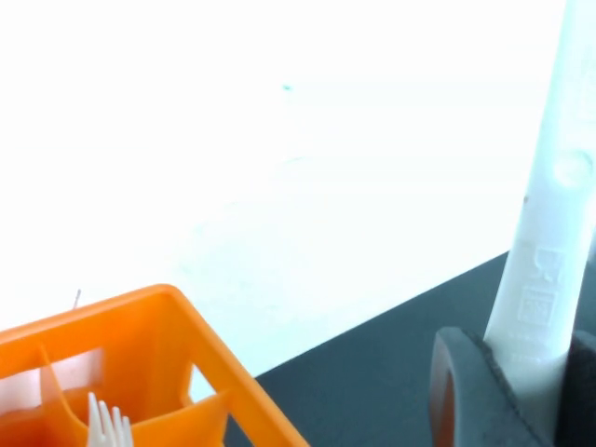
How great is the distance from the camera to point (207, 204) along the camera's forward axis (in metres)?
0.299

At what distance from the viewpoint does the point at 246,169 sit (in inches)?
11.98

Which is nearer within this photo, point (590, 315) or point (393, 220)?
point (393, 220)

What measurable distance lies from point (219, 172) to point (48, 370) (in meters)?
0.123

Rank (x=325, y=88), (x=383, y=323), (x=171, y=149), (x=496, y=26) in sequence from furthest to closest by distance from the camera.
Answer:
1. (x=383, y=323)
2. (x=496, y=26)
3. (x=325, y=88)
4. (x=171, y=149)

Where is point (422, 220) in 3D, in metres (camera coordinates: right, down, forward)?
(0.112, -0.010, 0.492)

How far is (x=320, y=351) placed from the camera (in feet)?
1.657

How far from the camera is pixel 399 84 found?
0.357 m

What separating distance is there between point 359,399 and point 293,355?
66 millimetres

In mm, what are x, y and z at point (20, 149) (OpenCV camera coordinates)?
(-105, -32, 218)

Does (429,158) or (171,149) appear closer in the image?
(171,149)

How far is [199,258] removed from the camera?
31.8cm

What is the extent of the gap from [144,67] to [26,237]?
0.285 feet

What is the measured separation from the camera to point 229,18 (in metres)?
0.247

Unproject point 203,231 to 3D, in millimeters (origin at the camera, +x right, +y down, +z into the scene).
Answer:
(-50, 0, 308)

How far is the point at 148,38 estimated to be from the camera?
228 mm

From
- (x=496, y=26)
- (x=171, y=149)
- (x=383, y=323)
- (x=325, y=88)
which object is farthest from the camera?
(x=383, y=323)

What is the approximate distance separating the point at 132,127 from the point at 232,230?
96 millimetres

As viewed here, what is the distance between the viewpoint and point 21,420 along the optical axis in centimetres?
27.9

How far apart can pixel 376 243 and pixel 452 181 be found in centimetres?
9.2

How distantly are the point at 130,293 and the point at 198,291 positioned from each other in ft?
0.171

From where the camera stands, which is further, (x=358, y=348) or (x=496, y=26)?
(x=358, y=348)

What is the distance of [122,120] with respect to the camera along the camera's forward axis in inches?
9.45
